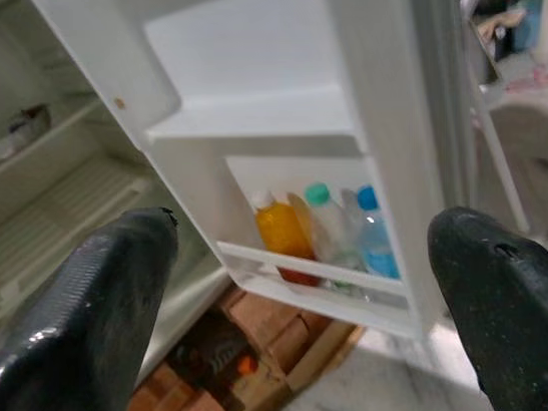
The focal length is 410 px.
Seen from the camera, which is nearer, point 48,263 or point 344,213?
point 344,213

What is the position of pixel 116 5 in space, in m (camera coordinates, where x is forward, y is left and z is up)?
(0.492, 0.190, 0.241)

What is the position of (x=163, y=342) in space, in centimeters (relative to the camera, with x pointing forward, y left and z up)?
(77.9, 21.0, -26.1)

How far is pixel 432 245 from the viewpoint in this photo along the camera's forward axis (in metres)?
0.099

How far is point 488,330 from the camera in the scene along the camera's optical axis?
0.076 m

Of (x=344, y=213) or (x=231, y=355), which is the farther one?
(x=231, y=355)

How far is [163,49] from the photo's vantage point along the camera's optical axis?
0.514 metres

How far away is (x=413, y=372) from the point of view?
78.4cm

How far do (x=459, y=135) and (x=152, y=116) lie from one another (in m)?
0.386

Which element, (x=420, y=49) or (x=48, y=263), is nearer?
(x=420, y=49)

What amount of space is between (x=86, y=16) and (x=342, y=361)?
0.760 meters

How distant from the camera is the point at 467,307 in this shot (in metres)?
0.083

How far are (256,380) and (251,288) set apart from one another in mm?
278

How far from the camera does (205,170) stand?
2.109 feet

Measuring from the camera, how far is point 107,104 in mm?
519

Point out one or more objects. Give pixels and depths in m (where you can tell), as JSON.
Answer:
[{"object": "lowest door shelf", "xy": [309, 277]}, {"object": "blue bottle", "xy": [376, 237]}, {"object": "fridge", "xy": [46, 195], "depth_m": 0.827}, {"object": "green cap", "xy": [318, 193], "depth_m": 0.491}, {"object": "orange bottle", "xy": [281, 235], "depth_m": 0.585}, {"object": "small bowl", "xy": [2, 139], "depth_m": 0.657}]

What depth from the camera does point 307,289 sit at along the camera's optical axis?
631 millimetres

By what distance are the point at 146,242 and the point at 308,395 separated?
2.791ft
